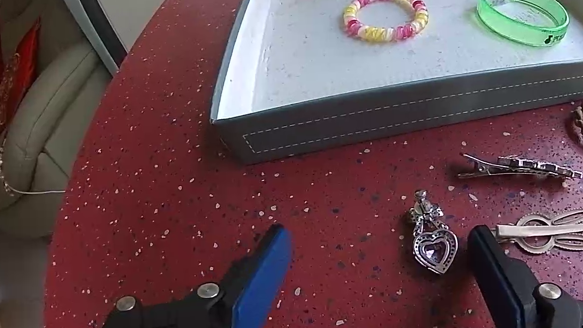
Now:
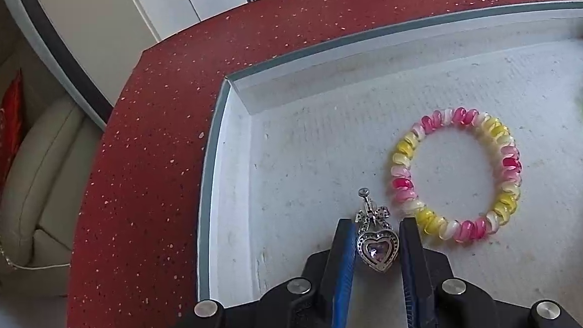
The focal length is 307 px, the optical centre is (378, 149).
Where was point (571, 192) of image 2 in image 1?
[473, 20]
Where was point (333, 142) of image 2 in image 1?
[324, 2]
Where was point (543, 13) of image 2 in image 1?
out of view
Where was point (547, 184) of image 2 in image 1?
[456, 16]
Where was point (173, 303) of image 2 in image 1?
[194, 89]
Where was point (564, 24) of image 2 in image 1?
out of view
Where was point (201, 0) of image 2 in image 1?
out of view
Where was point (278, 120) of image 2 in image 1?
out of view
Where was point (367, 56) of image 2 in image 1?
out of view
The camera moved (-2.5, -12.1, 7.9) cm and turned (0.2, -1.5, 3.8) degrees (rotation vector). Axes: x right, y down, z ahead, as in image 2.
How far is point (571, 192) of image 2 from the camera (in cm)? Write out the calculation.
Match in image 1: (473, 20)
Lens distortion: too large to triangulate
Estimated depth: about 12.8 cm
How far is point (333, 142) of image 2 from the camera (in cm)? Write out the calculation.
Match in image 1: (324, 2)
Lens distortion: too large to triangulate
Estimated depth: about 16.7 cm
